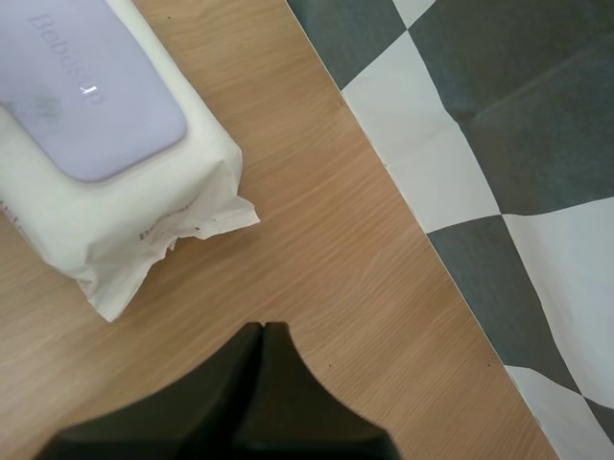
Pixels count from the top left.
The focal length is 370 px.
- pack position in the image: (126, 201)
